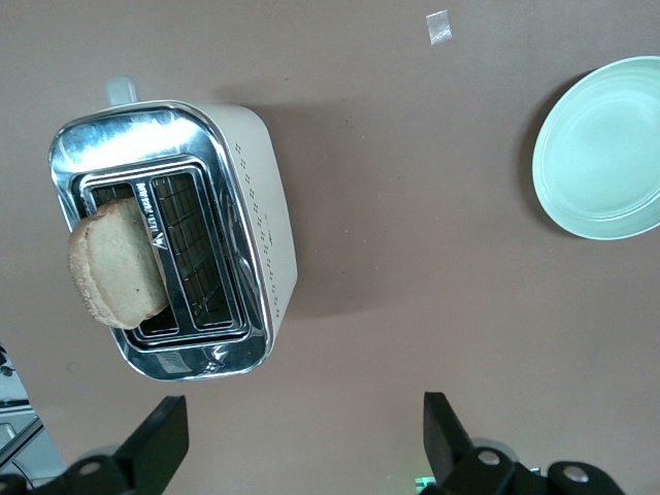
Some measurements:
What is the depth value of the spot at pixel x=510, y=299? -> 0.535 m.
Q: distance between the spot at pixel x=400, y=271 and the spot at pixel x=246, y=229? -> 0.260 m.
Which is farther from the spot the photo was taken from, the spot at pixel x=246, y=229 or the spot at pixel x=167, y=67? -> The spot at pixel x=167, y=67.
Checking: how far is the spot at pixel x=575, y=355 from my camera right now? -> 0.558 m.
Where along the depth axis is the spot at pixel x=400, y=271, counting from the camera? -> 0.530 m.
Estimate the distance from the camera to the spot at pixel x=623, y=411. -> 0.584 m.
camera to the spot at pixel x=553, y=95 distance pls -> 0.450 m.
